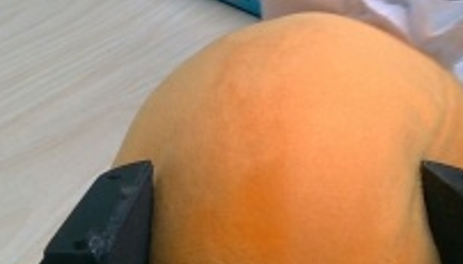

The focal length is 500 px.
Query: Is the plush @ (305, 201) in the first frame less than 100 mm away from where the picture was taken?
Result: yep
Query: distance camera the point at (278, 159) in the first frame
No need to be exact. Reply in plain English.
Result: It's 86 mm away.
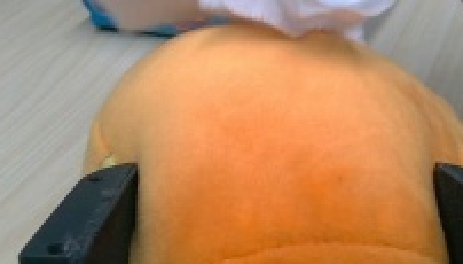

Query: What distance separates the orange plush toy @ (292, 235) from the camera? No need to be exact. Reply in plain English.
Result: It's roughly 76 mm from the lens.
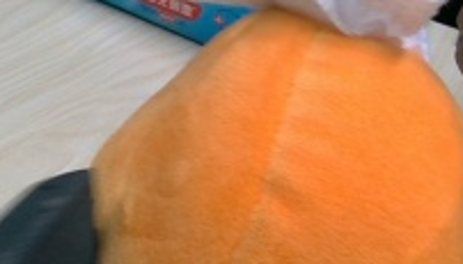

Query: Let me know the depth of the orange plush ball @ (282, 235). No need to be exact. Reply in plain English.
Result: It's 86 mm away.
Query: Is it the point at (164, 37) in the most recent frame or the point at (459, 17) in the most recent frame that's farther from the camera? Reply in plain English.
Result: That's the point at (164, 37) in the most recent frame.
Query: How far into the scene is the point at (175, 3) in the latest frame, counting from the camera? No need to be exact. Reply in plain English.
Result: Looks like 338 mm.
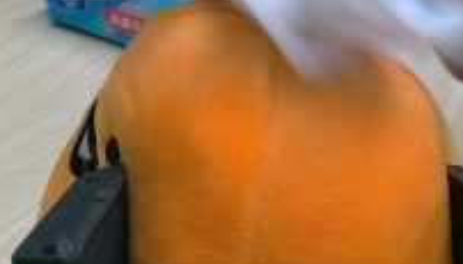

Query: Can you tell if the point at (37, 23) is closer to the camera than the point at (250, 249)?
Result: nope
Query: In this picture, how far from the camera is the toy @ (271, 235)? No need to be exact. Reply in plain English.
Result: Around 76 mm.
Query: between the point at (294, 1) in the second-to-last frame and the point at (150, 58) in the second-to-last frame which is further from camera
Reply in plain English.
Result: The point at (150, 58) in the second-to-last frame is more distant.
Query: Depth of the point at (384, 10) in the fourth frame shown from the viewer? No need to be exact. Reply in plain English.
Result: Roughly 93 mm.
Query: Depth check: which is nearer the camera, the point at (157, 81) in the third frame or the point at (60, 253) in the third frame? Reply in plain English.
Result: The point at (60, 253) in the third frame is nearer.
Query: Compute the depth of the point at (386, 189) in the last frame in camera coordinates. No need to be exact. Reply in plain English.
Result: About 81 mm from the camera.
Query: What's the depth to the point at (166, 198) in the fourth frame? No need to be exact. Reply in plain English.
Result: About 82 mm from the camera.
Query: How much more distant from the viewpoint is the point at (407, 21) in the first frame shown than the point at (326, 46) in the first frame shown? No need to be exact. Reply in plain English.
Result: Roughly 39 mm farther from the camera.
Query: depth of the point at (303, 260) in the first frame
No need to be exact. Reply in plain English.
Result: It's about 80 mm away.
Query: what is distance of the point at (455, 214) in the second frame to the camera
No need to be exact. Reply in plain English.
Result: It's about 85 mm away.
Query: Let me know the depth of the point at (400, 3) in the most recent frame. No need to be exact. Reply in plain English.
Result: Roughly 94 mm from the viewpoint.
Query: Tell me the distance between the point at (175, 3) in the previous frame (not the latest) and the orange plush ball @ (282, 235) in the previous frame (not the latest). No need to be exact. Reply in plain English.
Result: Estimated: 276 mm.
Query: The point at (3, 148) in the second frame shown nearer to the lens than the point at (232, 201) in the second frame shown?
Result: nope
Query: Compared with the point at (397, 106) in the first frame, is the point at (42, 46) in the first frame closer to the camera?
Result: nope
